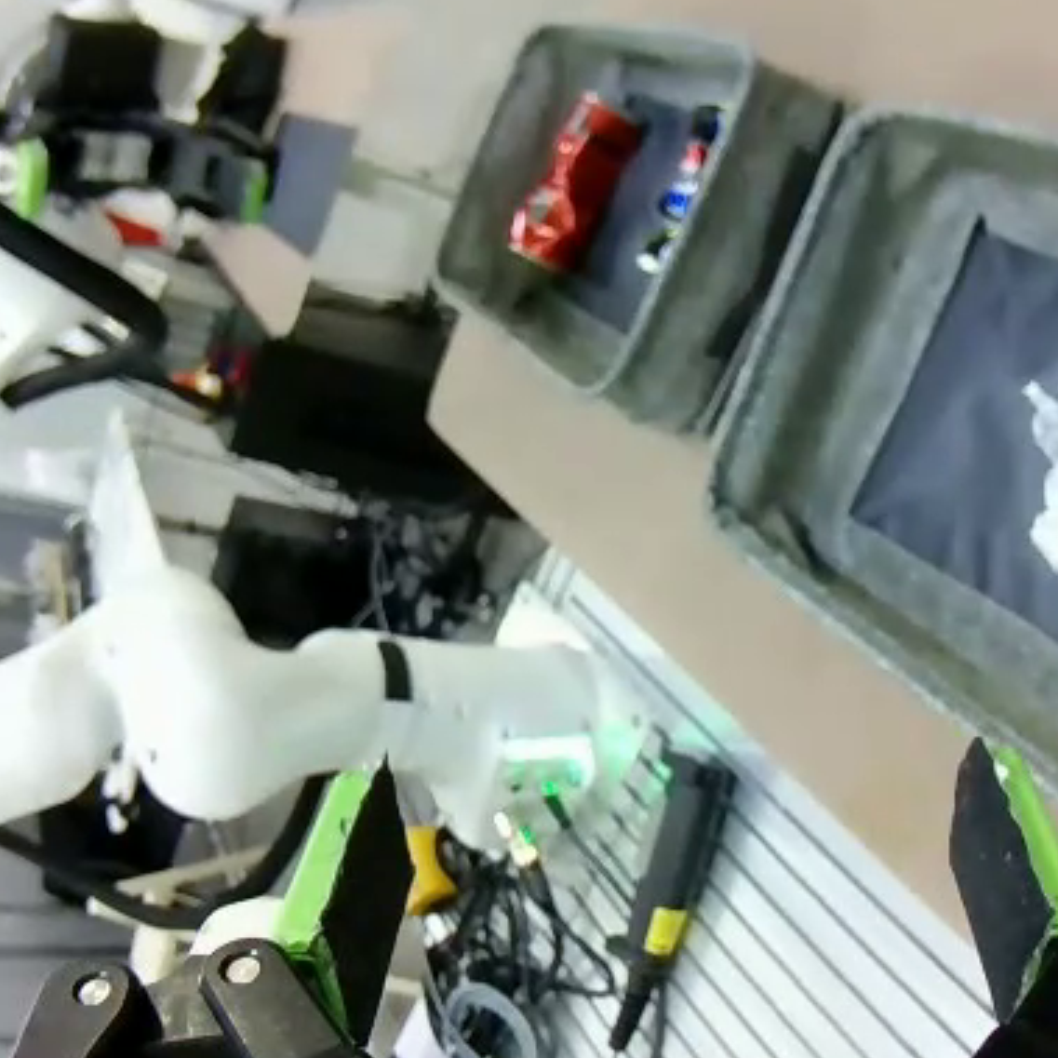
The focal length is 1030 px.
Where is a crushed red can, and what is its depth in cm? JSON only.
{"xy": [556, 224], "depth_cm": 72.9}
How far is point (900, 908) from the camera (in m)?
0.606
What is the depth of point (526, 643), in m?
0.949
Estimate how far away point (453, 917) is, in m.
1.003
